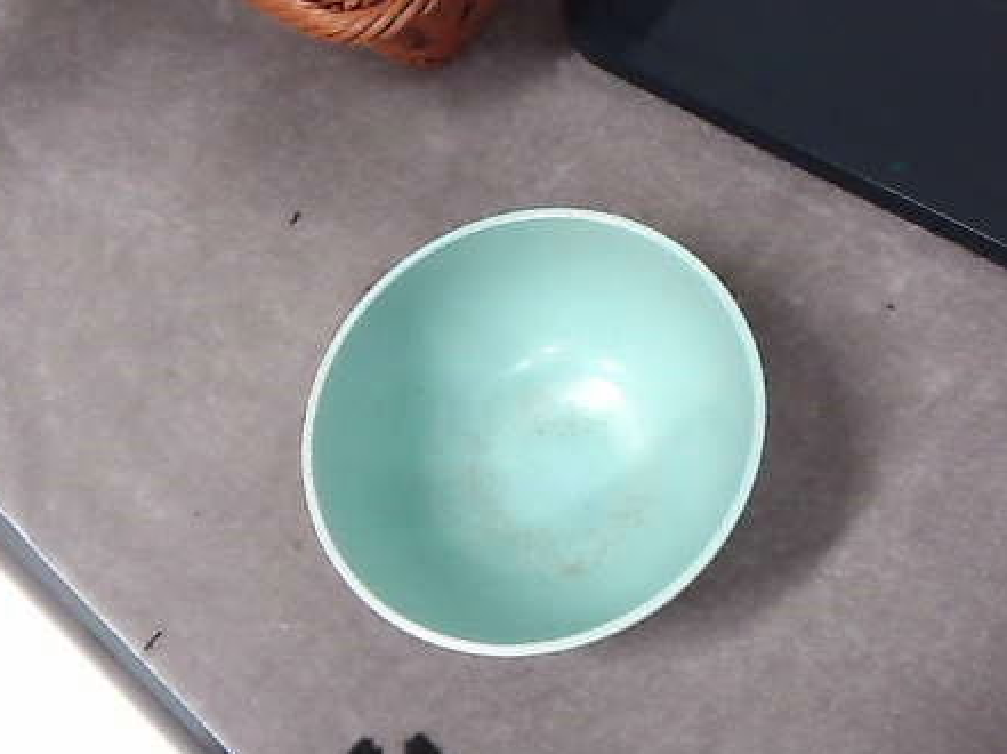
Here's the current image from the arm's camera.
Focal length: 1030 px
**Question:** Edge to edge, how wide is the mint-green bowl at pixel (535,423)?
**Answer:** 12.0 centimeters

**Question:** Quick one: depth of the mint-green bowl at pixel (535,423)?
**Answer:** 31.6 centimeters.

